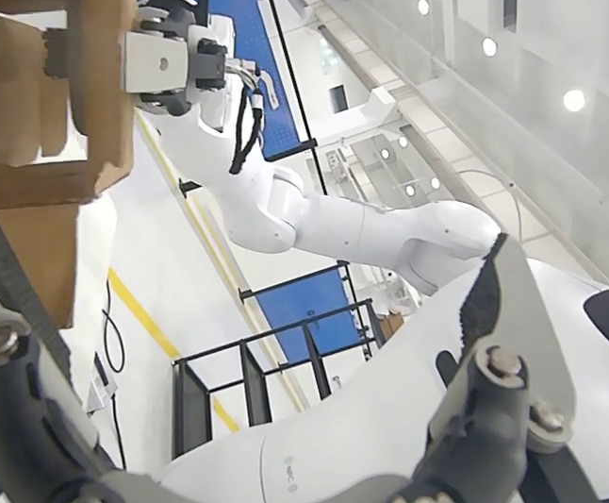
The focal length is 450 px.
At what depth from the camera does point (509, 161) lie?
17.926 feet

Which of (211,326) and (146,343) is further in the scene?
(211,326)

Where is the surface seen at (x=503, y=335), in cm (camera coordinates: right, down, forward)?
(4.1, 1.7, 9.7)

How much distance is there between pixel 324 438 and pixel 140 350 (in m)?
1.75

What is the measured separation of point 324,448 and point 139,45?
486 millimetres

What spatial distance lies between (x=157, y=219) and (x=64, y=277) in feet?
9.69

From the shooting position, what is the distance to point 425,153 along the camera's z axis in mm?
6080

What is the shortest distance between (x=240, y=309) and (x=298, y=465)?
3.49 metres

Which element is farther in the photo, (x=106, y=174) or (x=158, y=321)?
(x=158, y=321)

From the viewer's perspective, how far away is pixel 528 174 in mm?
5265

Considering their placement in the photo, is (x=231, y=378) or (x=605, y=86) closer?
(x=231, y=378)

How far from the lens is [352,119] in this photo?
6.22m

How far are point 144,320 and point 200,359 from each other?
54.1 cm

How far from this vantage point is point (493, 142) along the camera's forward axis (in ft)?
18.26

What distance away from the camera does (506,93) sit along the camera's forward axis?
16.920 feet

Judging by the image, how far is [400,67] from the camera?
652.6cm

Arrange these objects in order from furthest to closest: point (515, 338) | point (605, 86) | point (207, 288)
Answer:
point (605, 86) > point (207, 288) > point (515, 338)

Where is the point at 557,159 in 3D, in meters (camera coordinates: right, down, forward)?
(2.574, -0.931, 4.709)

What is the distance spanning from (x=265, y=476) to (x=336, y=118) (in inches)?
237.83

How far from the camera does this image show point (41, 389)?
72mm

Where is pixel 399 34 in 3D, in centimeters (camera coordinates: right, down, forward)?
(134.9, -306.3, 627.8)

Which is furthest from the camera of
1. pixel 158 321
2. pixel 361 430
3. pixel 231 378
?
pixel 231 378

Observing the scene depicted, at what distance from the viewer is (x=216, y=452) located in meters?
0.61
